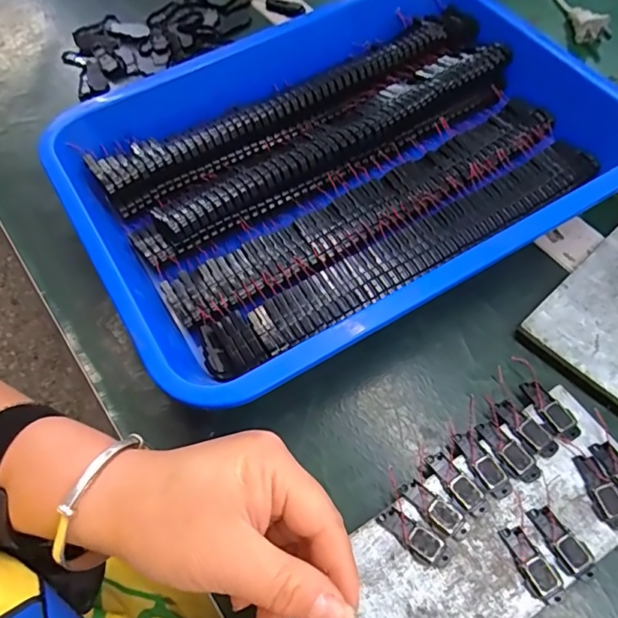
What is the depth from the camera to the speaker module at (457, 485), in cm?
26.9
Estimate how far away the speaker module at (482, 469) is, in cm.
27.3
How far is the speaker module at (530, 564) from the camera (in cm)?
25.1
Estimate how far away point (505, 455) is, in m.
0.275
